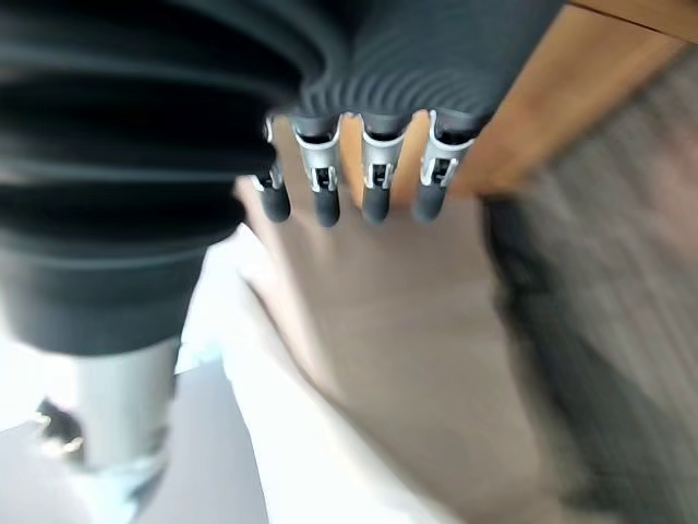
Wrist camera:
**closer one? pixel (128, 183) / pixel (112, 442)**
Pretty sure it's pixel (128, 183).

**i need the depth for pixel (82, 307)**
Approximately 7.0 centimeters.

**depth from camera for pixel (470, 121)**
Estimated at 9.7 centimeters.

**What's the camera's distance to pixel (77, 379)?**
Estimated at 8.8 centimeters.

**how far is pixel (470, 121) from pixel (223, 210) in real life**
Close to 7.3 centimeters.

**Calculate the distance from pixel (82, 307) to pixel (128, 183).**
Around 2.8 centimeters, point to point.

